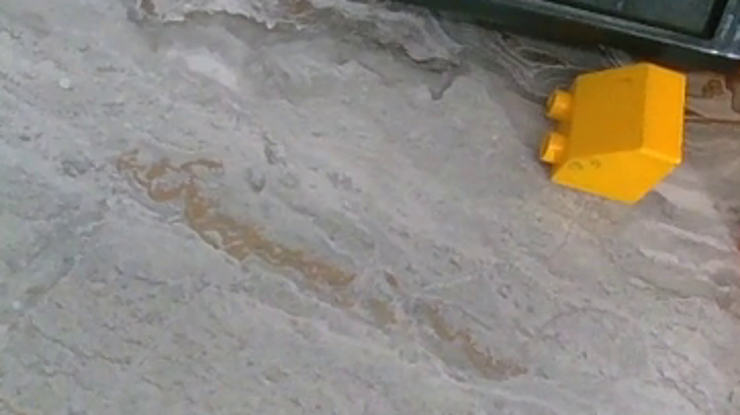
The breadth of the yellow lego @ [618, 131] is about 4 centimeters.
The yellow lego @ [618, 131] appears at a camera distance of 23 centimeters.
